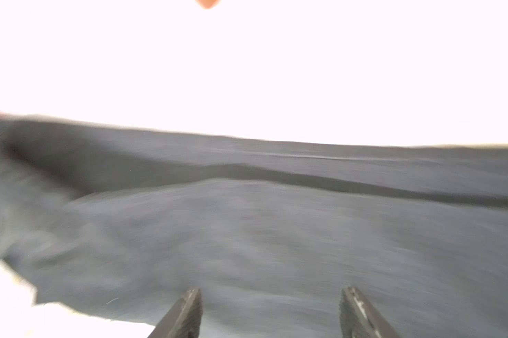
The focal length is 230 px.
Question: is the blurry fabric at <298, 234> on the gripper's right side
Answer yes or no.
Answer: Yes.

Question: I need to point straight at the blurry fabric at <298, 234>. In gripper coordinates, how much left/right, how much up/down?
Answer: Move 1.0 in right and 1.8 in down.

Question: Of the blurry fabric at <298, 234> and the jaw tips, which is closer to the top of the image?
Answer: The blurry fabric at <298, 234> is nearer the top of the image than the jaw tips.

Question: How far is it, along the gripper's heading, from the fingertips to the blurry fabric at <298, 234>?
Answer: 3.6 in more.

